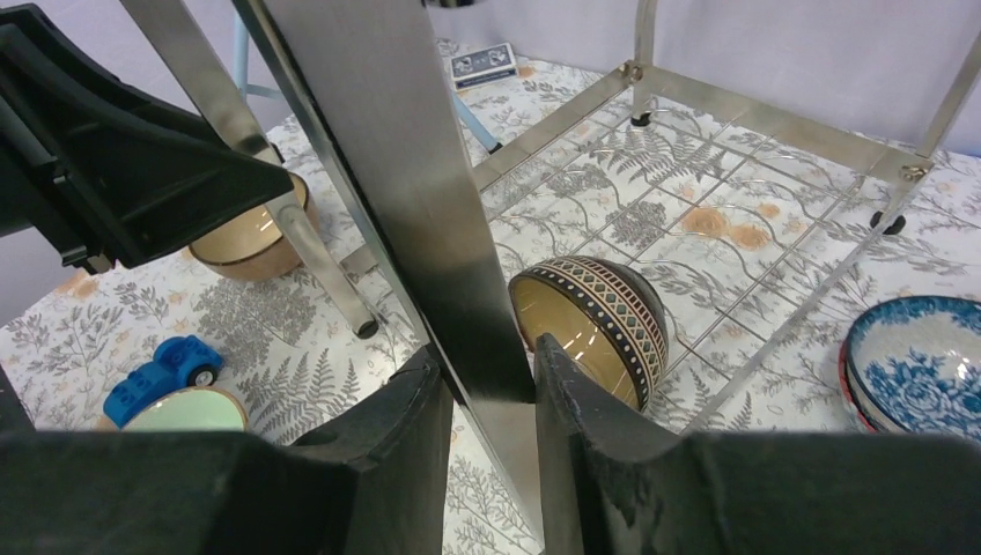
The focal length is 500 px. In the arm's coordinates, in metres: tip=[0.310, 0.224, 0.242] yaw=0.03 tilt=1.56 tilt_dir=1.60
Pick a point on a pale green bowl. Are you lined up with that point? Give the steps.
Pale green bowl: at (196, 407)
Where the gripper would land if lowered vertically: (572, 533)
Gap right in the picture ≈ -0.275 m
Gap up in the picture ≈ 0.088 m
Picture right, in the arm's axes = (cos(yaw), sin(yaw)) = (cos(0.03), sin(0.03)) = (1.000, 0.030)
Picture up, in the arm's axes = (-sin(yaw), cos(yaw)) = (-0.030, 1.000)
Move = gap right × picture right + gap up × picture up = -0.275 × (1.000, 0.030) + 0.088 × (-0.030, 1.000) = (-0.278, 0.080) m
Target = tip + move = (0.310, 0.224) + (-0.278, 0.080) = (0.032, 0.304) m
Distance to move = √((-0.278)² + 0.080²) = 0.289 m
Lined up (within 0.02 m)? 0.289 ≥ 0.02, so no
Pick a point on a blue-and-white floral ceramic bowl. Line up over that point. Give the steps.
Blue-and-white floral ceramic bowl: at (914, 335)
Where the gripper would land if lowered vertically: (572, 533)
Gap right in the picture ≈ 0.232 m
Gap up in the picture ≈ 0.095 m
Picture right, in the arm's axes = (cos(yaw), sin(yaw)) = (cos(0.03), sin(0.03)) = (1.000, 0.030)
Picture up, in the arm's axes = (-sin(yaw), cos(yaw)) = (-0.030, 1.000)
Move = gap right × picture right + gap up × picture up = 0.232 × (1.000, 0.030) + 0.095 × (-0.030, 1.000) = (0.229, 0.102) m
Target = tip + move = (0.310, 0.224) + (0.229, 0.102) = (0.539, 0.326) m
Distance to move = √(0.229² + 0.102²) = 0.251 m
Lined up already (within 0.02 m)? 0.251 ≥ 0.02, so no
